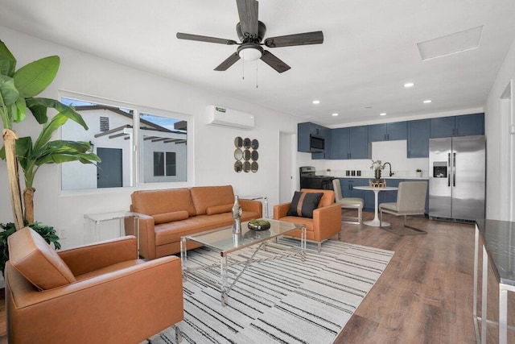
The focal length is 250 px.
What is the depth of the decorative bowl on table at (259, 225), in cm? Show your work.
Edge pixels: (247, 225), (270, 225)
Actual size ≈ 26.4 cm
Size in the image = 270 - 247 = 23 px
Distance from the camera = focal length · actual size / size in the image = 250 · 26.4 / 23 = 287.0 cm
